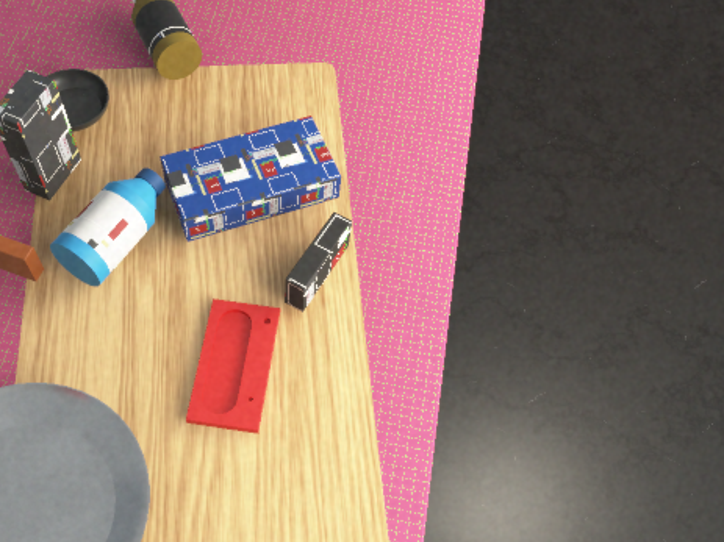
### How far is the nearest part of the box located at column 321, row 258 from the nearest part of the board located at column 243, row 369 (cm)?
1.1

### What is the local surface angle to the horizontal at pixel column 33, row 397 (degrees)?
33

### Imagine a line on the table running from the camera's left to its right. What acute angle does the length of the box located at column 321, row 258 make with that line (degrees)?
61

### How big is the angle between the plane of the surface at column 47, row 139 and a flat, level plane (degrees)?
90

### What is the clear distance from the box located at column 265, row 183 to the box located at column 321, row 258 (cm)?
4.4

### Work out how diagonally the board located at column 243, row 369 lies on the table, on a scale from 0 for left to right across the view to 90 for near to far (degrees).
84

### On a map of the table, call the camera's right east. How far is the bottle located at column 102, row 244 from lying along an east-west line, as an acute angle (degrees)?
60

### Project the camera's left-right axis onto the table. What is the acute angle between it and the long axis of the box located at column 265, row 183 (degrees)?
23

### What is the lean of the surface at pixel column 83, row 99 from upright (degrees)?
90

